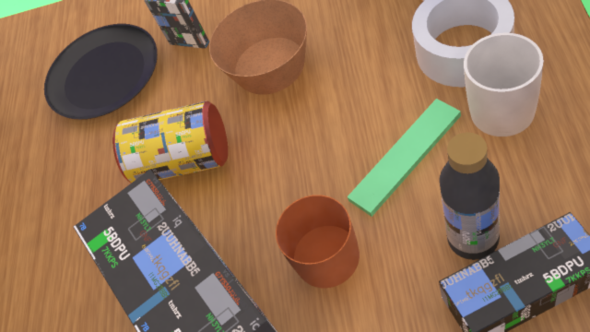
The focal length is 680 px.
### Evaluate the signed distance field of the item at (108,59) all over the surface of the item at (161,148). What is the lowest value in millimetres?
65

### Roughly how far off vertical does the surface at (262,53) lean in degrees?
90

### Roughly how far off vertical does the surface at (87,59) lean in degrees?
90

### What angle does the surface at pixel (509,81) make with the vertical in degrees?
6

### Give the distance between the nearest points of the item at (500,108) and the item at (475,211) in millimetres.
89

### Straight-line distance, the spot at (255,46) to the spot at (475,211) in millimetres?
402

